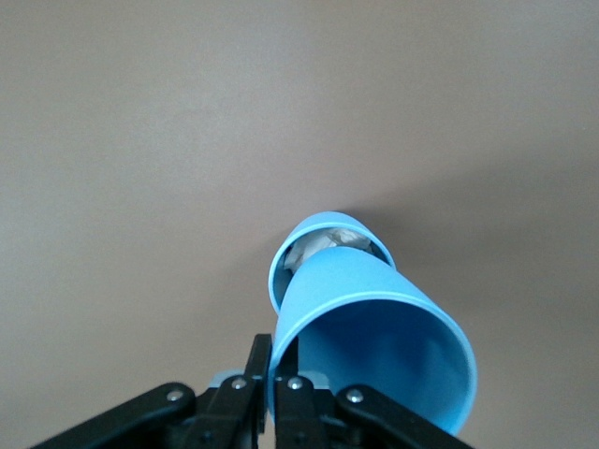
What is the depth value of the spot at (446, 404)? Roughly is fine. Don't use digits. Answer: fifteen centimetres
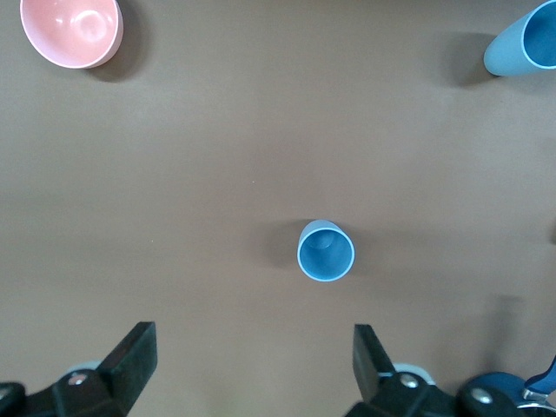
What is the depth value of the spot at (424, 295)? Roughly is fine. Don't use digits. Answer: fifty-eight centimetres
